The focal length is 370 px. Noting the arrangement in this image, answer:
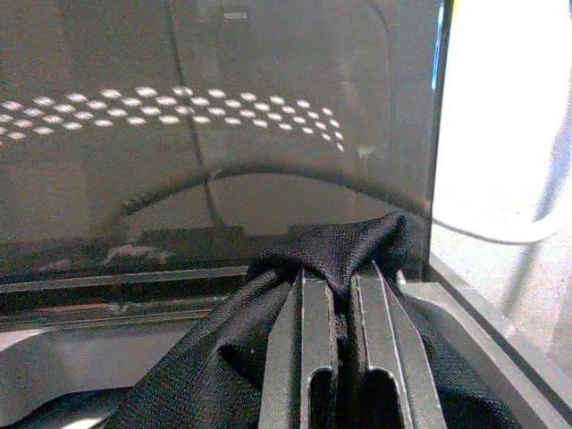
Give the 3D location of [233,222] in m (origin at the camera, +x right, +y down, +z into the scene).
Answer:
(-0.043, 0.008, 0.281)

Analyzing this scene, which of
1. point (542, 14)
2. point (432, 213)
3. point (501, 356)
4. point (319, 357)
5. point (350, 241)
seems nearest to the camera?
point (319, 357)

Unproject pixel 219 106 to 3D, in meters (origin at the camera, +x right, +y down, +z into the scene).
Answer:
(-0.046, -0.070, 0.241)

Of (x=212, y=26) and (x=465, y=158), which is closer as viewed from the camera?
(x=212, y=26)

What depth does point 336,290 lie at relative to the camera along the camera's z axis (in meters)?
0.085

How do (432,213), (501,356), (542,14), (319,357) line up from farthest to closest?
1. (542,14)
2. (432,213)
3. (501,356)
4. (319,357)

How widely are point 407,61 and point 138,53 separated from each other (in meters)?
0.173

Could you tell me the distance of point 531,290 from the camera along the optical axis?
1.921ft

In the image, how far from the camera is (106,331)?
0.277 m

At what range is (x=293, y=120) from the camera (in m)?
0.250

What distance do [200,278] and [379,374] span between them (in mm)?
238

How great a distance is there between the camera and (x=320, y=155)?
262mm

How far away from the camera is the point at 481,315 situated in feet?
0.773

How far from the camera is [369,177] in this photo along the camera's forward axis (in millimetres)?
272

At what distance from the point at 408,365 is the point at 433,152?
0.228 metres

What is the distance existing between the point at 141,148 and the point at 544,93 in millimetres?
480

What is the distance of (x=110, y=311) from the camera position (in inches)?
11.16

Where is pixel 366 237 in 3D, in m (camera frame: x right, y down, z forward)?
(0.021, 0.007, 0.100)

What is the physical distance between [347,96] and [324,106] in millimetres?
17

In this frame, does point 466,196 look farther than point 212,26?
Yes

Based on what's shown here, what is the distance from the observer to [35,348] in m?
0.274

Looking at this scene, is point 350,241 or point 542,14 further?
point 542,14

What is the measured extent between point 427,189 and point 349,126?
0.078m
